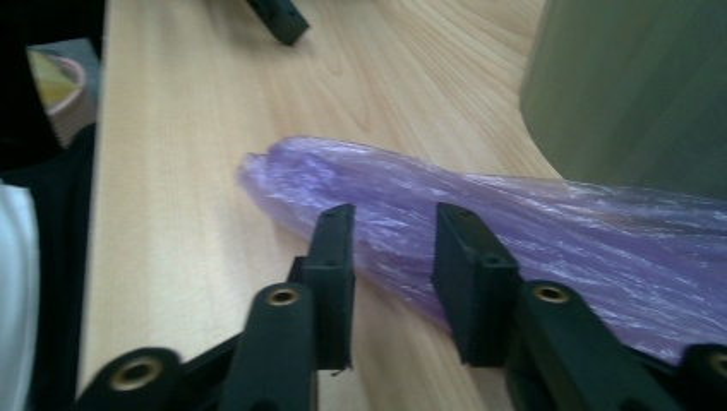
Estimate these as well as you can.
The segment joining the surface at 566,125 and the purple plastic bag seen at 544,233 has a length of 5.5 centimeters.
Of the surface at 227,223 and the purple plastic bag seen at 544,233, nearest the camera position is the purple plastic bag seen at 544,233.
From the look of it, the surface at 666,261 is 11.3 centimeters from the camera.
From the lens, the surface at 398,24 is about 24.4 centimeters away.
The distance between the camera and the surface at 426,295 comes out to 11.7 centimeters.
